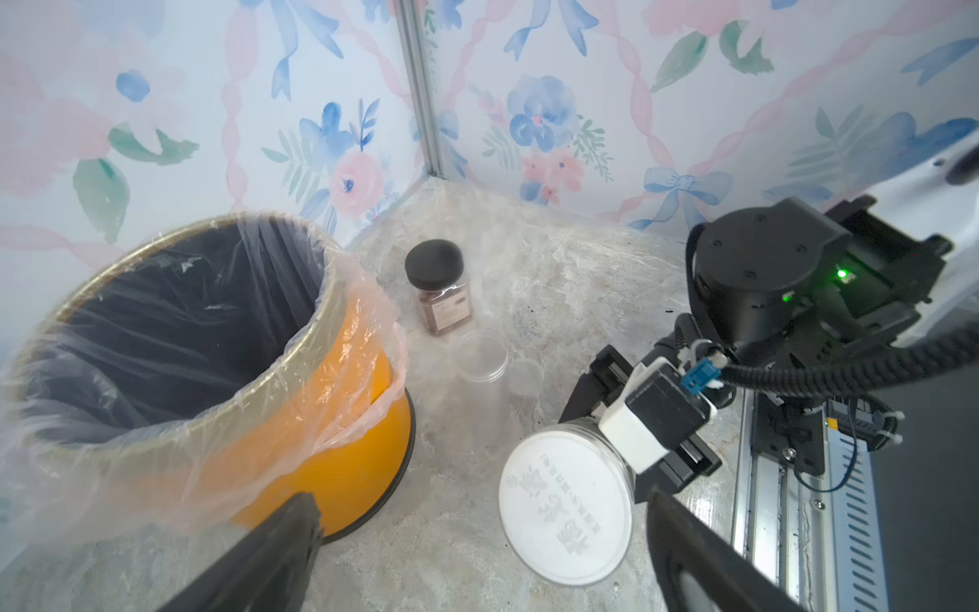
Query: How far forward of the tool tip is the small whitish lid at (566, 495), along the tool axis?
Result: ~43 mm
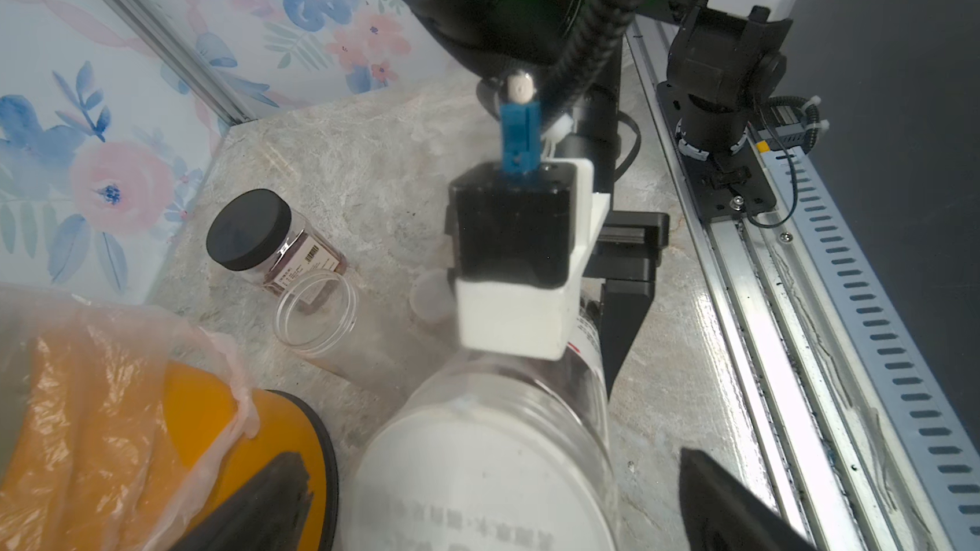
Query: How far forward of the tool tip is the black lid, along the tool axis?
Result: ~291 mm
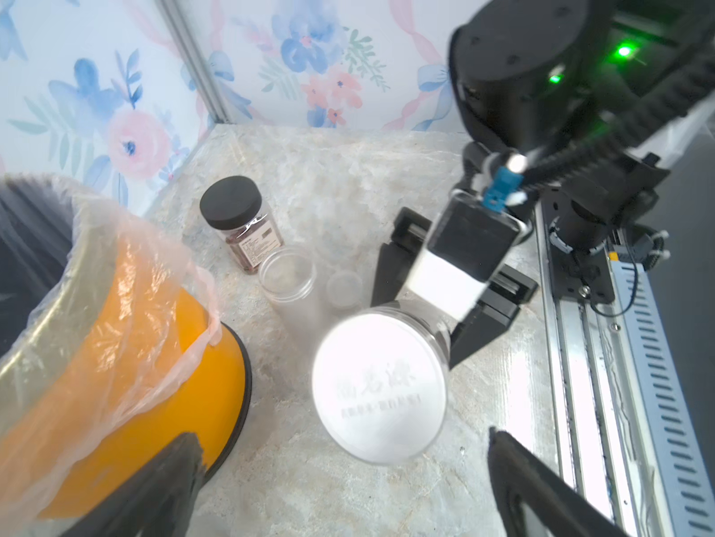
Query: How far forward of the tool tip is the black lid at (230, 202), along the tool axis?
Result: ~353 mm
